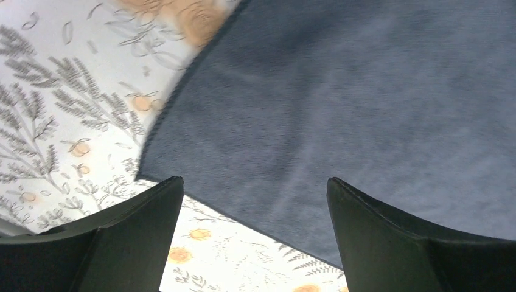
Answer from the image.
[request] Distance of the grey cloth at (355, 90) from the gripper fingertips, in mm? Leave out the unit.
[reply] 105
